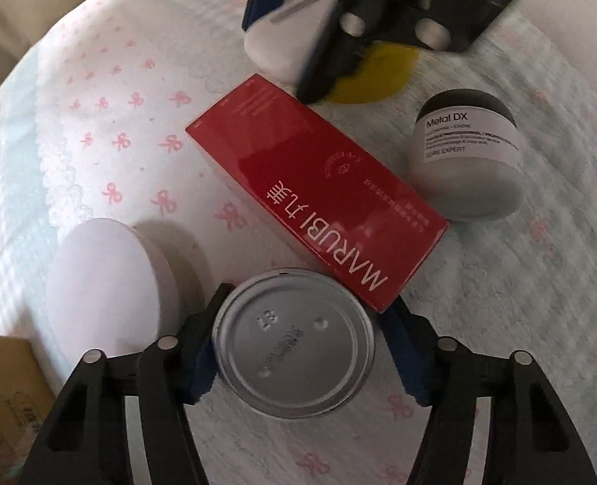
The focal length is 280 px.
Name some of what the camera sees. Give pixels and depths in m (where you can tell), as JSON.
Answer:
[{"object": "red MARUBI box", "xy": [317, 194]}, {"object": "silver-lidded tin", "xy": [293, 344], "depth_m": 0.087}, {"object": "white-lidded jar", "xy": [107, 281]}, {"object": "Metal DX jar", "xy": [470, 156]}]

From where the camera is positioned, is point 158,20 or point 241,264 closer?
point 241,264

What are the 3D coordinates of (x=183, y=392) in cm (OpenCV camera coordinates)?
(-3.4, 4.5, 6.7)

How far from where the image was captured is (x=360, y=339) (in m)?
0.09

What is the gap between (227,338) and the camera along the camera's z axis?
0.09 m

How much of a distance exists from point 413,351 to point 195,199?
106mm

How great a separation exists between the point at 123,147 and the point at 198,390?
13.3cm

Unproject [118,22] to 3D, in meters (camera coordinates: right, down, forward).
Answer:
(-0.196, -0.226, 0.171)

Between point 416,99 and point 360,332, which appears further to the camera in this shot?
point 416,99

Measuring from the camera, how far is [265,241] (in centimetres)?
11.0

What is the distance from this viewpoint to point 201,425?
0.09 m

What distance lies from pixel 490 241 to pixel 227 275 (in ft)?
0.37

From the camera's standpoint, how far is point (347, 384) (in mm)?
85

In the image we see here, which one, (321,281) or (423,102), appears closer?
(321,281)

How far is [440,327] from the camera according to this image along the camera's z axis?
0.10m

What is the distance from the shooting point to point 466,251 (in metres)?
0.10

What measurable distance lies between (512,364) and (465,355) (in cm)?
1.8

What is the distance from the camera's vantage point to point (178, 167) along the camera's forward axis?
0.399 ft
